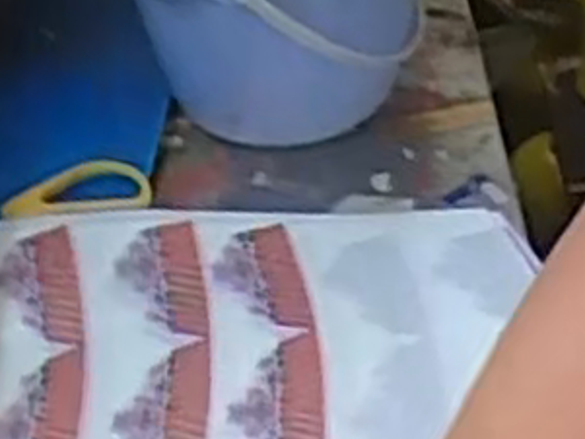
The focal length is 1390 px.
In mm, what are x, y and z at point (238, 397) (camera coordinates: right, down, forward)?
(-20, 66, 518)

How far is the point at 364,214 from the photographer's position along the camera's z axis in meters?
0.596

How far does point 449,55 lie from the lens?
70.2 cm

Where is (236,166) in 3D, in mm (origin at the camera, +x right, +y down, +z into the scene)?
(-26, -25, 642)

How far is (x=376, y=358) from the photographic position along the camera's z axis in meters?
0.532

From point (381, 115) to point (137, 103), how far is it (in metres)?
0.115

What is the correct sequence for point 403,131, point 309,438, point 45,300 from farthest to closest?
point 403,131 > point 45,300 > point 309,438

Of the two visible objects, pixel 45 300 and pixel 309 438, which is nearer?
pixel 309 438

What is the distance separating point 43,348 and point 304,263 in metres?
0.110

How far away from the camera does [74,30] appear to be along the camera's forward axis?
702mm

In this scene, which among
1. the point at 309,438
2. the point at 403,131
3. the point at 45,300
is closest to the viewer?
the point at 309,438

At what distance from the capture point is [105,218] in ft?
1.936

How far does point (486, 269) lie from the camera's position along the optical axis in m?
0.559

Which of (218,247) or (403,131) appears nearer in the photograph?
(218,247)

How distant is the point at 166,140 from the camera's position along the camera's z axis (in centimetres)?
65.4

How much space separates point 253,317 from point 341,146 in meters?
0.117

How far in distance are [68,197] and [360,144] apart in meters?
0.134

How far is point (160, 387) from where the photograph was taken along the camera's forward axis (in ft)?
1.718

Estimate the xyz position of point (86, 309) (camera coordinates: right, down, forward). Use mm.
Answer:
(-82, 36, 558)

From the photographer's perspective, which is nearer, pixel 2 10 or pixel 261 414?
pixel 261 414

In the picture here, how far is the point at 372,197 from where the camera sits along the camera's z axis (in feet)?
1.993

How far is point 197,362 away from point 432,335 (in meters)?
0.091

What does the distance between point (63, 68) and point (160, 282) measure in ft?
0.515
